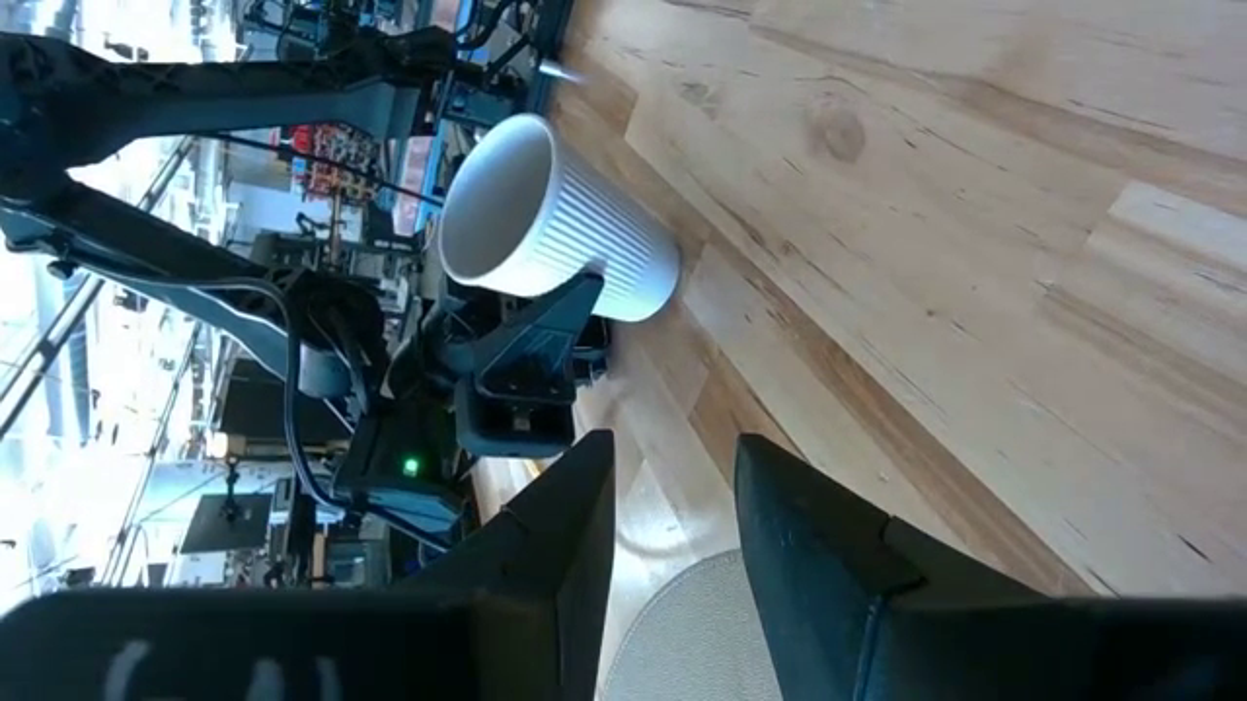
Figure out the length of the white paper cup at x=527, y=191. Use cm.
Roughly 12.2 cm
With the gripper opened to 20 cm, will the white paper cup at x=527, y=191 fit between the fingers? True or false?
True
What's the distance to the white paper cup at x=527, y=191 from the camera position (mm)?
Roughly 318 mm
